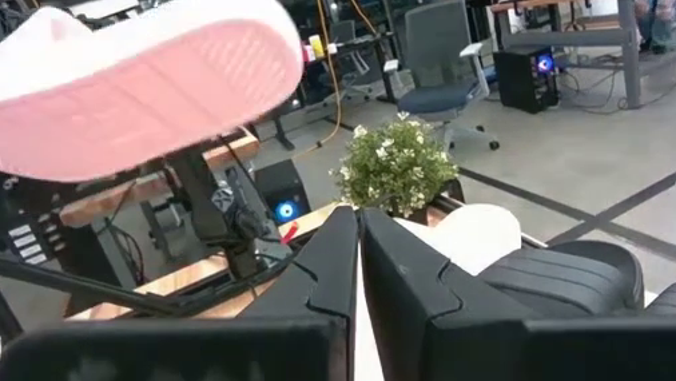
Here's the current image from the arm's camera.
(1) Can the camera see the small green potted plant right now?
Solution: yes
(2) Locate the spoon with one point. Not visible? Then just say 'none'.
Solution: none
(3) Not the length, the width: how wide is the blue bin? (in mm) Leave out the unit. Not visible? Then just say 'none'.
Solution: none
